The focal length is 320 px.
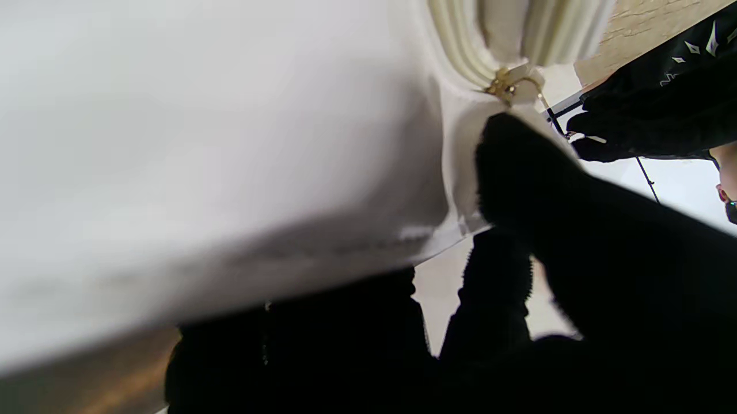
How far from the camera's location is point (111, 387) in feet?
0.846
